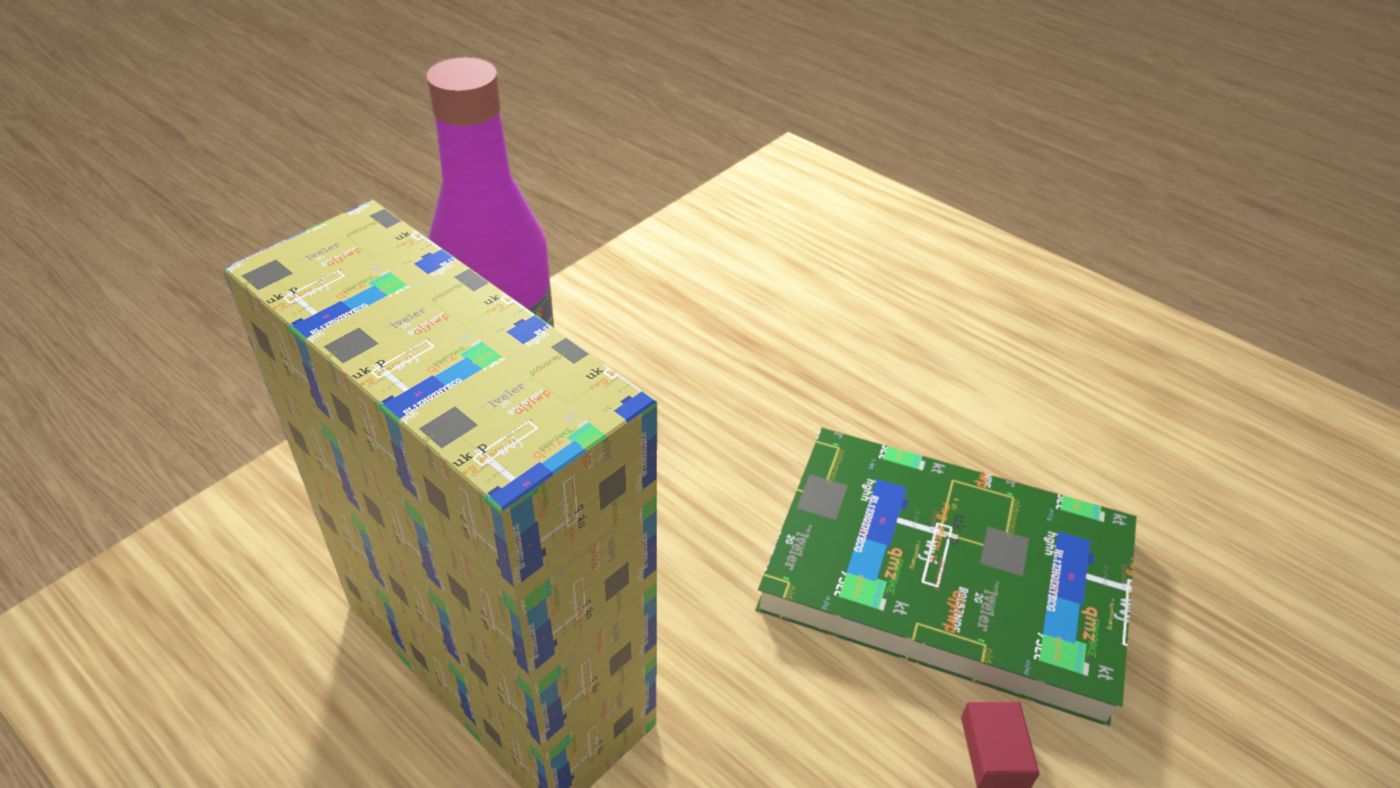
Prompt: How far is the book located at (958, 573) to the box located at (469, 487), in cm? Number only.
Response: 30.6

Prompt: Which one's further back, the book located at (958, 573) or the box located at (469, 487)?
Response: book

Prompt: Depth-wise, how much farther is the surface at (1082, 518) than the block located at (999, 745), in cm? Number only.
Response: 9.2

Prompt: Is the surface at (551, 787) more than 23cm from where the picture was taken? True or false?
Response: True

